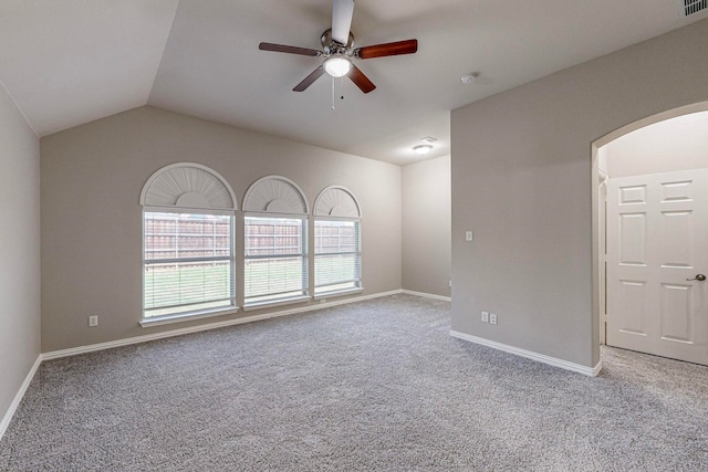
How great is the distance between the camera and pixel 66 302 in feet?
11.5

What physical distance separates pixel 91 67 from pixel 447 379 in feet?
13.4

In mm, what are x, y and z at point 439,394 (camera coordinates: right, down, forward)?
(723, 1333, 2641)

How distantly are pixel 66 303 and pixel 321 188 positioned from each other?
3.81m

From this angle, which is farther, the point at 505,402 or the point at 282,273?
the point at 282,273

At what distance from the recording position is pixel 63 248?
3.48 metres

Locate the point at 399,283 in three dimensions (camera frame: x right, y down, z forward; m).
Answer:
(1.05, 1.09, 7.20)

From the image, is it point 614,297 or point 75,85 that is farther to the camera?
point 614,297

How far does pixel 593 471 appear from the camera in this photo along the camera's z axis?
5.82 feet

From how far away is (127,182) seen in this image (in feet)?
12.7

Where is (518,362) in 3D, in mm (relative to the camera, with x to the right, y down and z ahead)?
(1731, 1329, 3301)

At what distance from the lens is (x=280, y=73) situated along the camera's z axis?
10.6ft

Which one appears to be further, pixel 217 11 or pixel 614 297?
pixel 614 297

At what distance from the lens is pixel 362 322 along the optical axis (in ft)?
15.8

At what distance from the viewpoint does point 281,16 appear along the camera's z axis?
2.46 m

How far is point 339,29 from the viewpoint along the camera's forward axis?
2.28m

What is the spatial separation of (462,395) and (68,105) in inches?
177

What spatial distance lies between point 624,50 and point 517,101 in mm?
934

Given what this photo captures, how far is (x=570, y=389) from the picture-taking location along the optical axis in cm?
270

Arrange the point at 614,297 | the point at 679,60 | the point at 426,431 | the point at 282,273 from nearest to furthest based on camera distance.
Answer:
1. the point at 426,431
2. the point at 679,60
3. the point at 614,297
4. the point at 282,273

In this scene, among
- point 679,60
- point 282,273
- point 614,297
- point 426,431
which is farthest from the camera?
point 282,273

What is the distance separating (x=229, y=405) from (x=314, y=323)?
2301mm

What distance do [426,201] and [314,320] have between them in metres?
3.48
